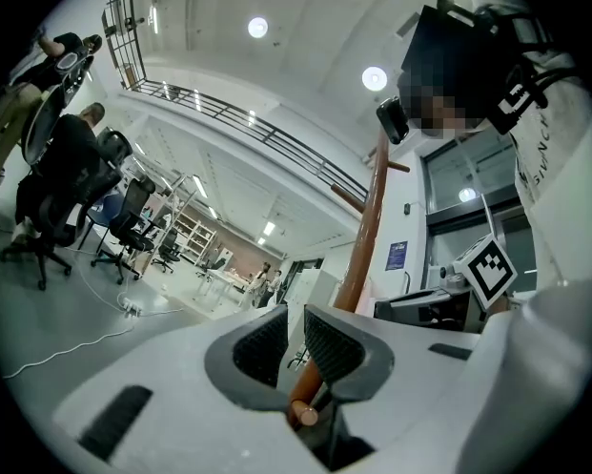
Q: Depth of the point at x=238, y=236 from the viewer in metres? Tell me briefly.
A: Depth: 5.88 m.
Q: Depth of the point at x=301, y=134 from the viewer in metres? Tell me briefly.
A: Depth: 3.14 m.
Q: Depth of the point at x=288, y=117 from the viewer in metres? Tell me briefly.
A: Depth: 3.20 m.
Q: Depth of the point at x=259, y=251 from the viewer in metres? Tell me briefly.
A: Depth: 6.04 m.
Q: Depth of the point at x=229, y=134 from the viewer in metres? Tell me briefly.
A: Depth: 2.15 m.
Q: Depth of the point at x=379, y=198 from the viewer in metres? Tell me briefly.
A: Depth: 0.24 m.
